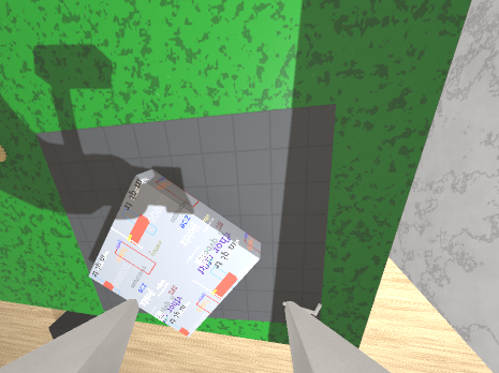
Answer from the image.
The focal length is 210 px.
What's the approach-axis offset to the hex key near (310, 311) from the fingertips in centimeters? Depth-wise, along the approach, the hex key near (310, 311) lies in front of the fingers by 13.9cm.
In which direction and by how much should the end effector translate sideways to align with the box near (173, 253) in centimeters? For the fingers to line up with the box near (173, 253), the hand should shift 7.2cm to the left.
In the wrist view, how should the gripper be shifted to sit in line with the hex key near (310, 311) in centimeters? Depth aside, aligning with the hex key near (310, 311) needs a move of 12.5cm to the right and 19.9cm down.
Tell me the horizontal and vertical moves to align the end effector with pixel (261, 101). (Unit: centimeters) The in-plane displacement between the gripper axis and pixel (261, 101) amounts to 3.8cm to the right and 9.0cm up.
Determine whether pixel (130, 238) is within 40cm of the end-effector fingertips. yep
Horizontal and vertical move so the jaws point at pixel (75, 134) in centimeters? The horizontal and vertical correction to target pixel (75, 134) is 20.6cm to the left and 4.9cm up.
